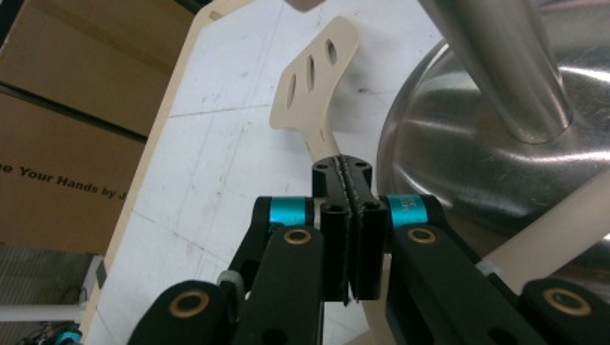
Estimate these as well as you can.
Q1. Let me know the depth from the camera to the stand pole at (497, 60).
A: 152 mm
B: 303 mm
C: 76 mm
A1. C

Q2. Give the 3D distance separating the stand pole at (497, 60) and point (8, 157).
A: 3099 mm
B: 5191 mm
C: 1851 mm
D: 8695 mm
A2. C

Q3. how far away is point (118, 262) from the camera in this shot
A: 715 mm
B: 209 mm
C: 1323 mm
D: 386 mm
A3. D

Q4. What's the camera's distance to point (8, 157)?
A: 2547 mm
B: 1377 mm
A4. B

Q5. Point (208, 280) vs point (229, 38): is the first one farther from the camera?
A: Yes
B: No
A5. B

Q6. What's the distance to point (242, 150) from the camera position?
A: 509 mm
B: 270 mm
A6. B

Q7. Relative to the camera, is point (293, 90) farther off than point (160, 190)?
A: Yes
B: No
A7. B

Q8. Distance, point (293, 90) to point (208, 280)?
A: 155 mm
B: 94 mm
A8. A

